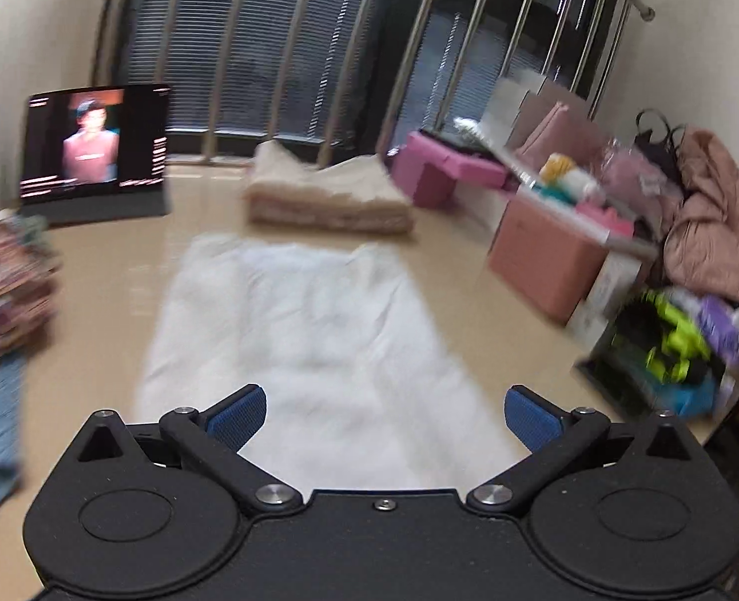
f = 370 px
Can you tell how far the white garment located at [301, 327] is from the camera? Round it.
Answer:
approx. 34 centimeters
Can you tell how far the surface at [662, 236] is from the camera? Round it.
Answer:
approx. 57 centimeters
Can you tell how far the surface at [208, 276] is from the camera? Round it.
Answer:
approx. 34 centimeters
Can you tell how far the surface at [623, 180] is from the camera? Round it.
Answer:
approx. 57 centimeters
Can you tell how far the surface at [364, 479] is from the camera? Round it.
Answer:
approx. 23 centimeters
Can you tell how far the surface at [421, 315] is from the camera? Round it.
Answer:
approx. 40 centimeters
